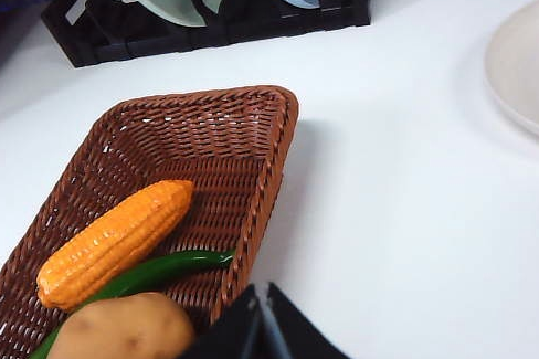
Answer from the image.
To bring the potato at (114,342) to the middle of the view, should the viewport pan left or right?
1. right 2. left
2

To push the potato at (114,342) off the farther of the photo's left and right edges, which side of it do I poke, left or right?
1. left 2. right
1

